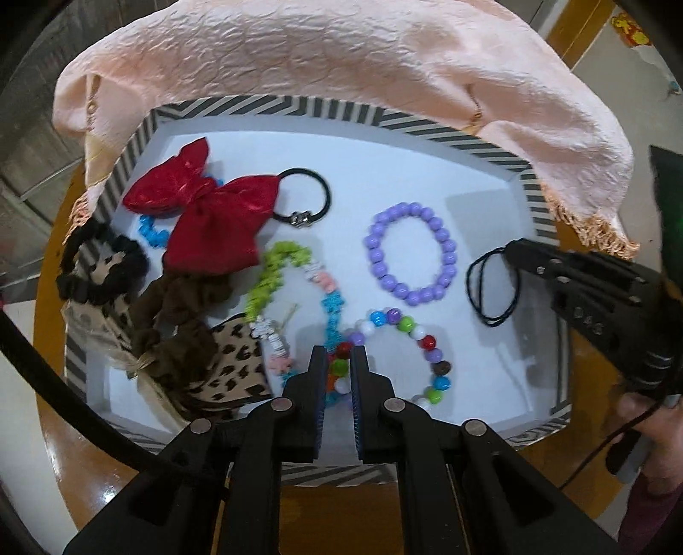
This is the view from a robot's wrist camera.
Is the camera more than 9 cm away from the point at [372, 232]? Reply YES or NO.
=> YES.
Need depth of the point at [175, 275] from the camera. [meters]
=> Its depth is about 0.117 m.
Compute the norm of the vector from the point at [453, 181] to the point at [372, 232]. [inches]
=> About 3.8 in apart.
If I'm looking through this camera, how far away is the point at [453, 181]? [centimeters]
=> 19.0 cm.
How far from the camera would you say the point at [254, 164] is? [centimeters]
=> Approximately 16.5 cm.
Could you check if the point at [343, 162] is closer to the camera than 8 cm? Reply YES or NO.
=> NO.
